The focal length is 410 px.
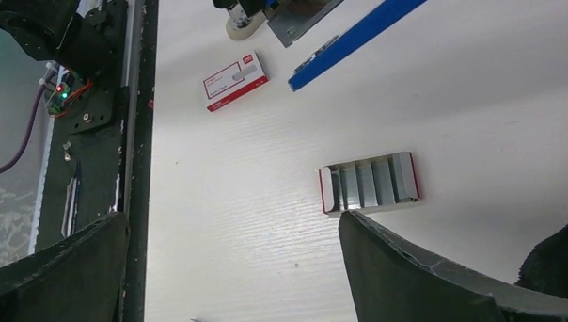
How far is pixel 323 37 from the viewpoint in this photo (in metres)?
0.406

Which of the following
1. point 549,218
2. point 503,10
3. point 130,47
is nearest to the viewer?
point 549,218

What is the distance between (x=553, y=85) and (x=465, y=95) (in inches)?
2.23

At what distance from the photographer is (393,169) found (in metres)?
0.330

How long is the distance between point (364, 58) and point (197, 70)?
0.601 ft

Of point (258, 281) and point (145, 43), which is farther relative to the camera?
point (145, 43)

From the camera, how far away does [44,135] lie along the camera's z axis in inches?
19.66

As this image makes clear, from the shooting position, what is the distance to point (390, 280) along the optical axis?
103mm

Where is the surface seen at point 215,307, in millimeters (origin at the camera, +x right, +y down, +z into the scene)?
(-59, 126, 341)

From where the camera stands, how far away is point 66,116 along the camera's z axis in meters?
0.488

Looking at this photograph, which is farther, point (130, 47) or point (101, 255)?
point (130, 47)

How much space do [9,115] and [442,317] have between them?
0.636 metres

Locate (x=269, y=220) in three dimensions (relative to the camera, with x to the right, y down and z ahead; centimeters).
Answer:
(-1.4, 5.2, 35.4)

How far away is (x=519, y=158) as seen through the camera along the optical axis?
1.010 feet

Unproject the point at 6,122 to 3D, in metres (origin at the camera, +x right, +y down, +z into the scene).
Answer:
(-0.398, -0.055, 0.539)

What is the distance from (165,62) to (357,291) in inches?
16.20

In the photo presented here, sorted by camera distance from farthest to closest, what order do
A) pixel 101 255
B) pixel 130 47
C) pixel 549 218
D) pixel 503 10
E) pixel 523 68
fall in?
pixel 130 47 > pixel 503 10 > pixel 523 68 > pixel 549 218 > pixel 101 255

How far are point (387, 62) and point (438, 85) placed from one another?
0.159 feet

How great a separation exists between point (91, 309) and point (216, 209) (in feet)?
0.894

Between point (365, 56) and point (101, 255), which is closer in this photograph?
point (101, 255)

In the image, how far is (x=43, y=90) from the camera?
1.742 feet

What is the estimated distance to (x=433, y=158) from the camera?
328 millimetres

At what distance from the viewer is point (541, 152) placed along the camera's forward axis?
1.000ft
